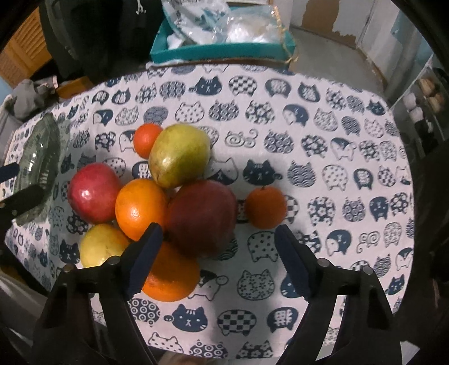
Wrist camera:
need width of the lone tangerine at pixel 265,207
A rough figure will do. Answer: 4cm
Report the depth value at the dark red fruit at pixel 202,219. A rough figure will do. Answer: 13cm
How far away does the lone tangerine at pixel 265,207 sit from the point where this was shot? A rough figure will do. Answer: 16cm
